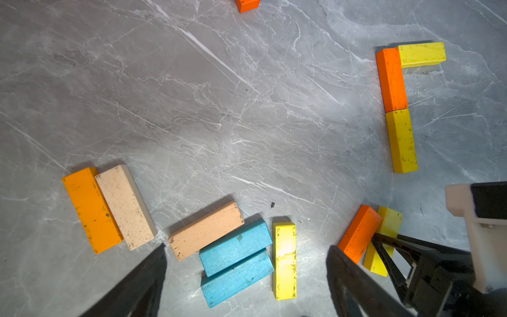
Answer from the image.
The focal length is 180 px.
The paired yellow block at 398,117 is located 30.8 cm from the end effector's fingertips.
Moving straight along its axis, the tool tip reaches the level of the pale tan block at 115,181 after 10.5 cm.
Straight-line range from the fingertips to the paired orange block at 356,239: 22.8 cm.
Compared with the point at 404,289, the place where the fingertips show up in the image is higher.
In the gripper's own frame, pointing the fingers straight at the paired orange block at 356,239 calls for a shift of 15.4 cm right and 12.5 cm down.
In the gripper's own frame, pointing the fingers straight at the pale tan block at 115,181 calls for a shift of 15.0 cm left and 2.6 cm down.
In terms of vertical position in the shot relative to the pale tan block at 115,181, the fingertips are further down.
